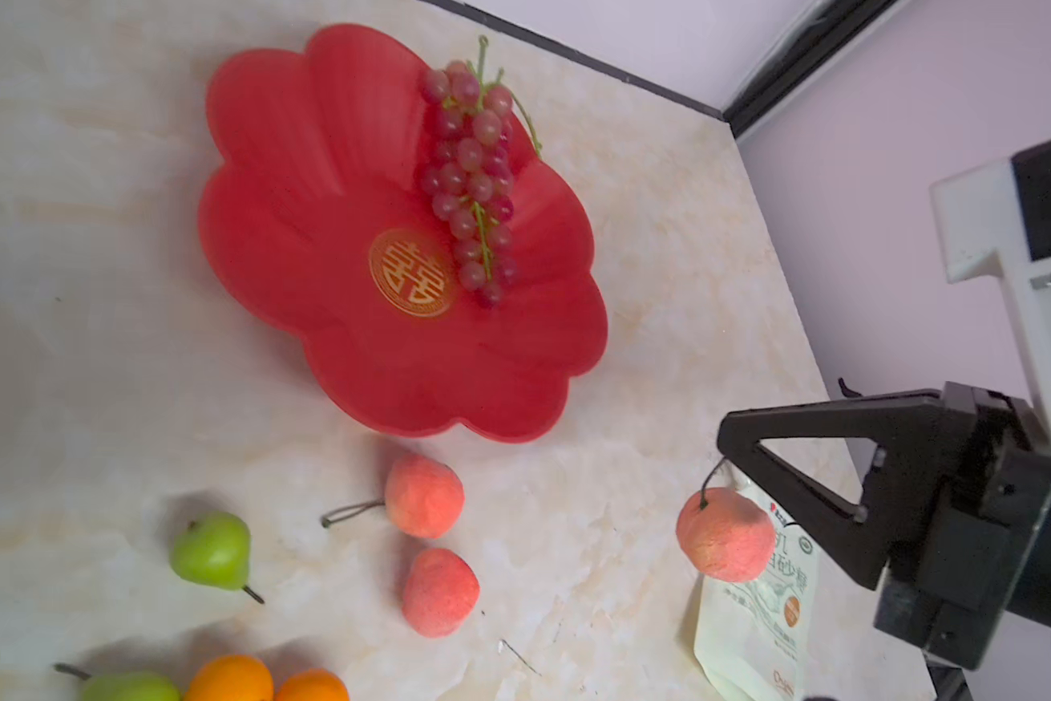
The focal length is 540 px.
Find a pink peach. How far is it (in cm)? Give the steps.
Pixel: (727, 536)
Endpoints: (705, 574), (744, 497)
Apparent size = √((744 - 705)² + (574 - 497)²) = 86 px
Physical size ≈ 3.6 cm
Depth = focal length × physical size / apparent size = 540 × 3.6 / 86 = 22.6 cm
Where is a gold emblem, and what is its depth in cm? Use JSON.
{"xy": [411, 269], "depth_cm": 35.5}
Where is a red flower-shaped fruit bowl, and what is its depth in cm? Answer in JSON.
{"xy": [326, 242], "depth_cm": 32.6}
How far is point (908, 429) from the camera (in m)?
0.18
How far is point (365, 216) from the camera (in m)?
0.35
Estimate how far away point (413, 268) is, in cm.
35.6
